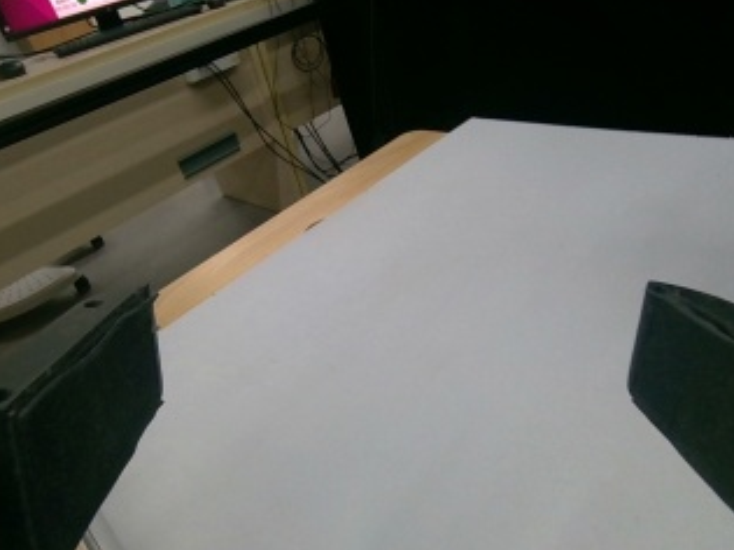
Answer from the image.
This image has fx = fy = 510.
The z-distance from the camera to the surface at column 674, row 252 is thirty-six centimetres.
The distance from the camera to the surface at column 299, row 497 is twenty-seven centimetres.
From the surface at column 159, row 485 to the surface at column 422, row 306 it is twenty-one centimetres.
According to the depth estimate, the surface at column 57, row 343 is seven centimetres from the camera.
